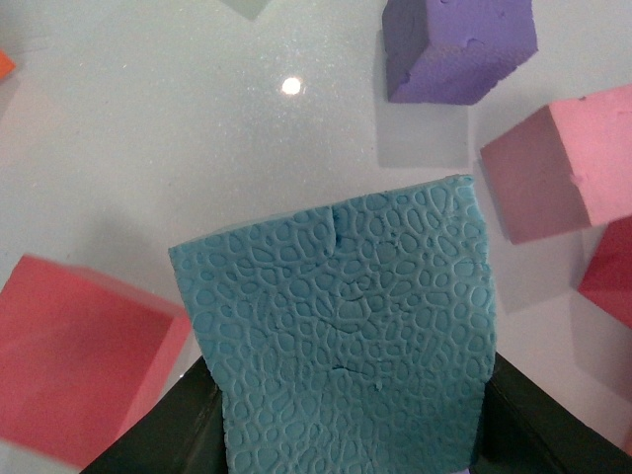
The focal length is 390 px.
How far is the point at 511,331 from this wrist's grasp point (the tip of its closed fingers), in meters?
0.172

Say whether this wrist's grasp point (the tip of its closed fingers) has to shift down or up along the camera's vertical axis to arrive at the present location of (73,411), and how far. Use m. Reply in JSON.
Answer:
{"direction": "down", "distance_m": 0.036}

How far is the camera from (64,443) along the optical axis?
0.131 m

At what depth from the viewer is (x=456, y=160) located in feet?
0.797

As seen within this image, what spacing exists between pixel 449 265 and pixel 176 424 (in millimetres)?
55

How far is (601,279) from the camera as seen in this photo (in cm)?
22.8

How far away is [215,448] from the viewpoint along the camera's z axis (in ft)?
0.234

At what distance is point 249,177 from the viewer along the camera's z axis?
21.9 cm

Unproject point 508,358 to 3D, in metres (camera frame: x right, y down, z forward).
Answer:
(0.112, 0.069, 0.229)

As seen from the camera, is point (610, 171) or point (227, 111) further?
point (227, 111)

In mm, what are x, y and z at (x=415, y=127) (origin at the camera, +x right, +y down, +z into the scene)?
(61, -70, 242)

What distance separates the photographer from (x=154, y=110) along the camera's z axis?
0.709 feet

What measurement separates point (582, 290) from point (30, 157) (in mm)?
322

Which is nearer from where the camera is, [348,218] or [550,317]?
[348,218]

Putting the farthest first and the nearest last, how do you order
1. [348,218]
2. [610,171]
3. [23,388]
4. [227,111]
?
[227,111] → [610,171] → [23,388] → [348,218]

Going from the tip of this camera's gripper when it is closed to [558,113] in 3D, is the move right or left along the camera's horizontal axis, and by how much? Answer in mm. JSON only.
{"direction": "right", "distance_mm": 108}

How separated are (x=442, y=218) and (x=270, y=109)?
178mm

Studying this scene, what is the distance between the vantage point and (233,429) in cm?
7.4

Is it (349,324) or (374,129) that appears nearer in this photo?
(349,324)

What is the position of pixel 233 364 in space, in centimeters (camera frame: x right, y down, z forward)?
(-1.6, 2.3, 7.3)

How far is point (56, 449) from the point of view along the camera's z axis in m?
0.131

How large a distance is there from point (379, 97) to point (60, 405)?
0.220 m

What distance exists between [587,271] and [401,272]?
9.06 inches

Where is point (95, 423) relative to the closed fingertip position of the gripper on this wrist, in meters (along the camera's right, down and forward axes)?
(-0.084, 0.040, 0.033)

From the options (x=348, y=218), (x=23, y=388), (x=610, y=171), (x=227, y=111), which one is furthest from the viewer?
(x=227, y=111)

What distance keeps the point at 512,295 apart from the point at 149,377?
7.94 inches

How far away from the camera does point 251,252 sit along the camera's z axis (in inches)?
2.83
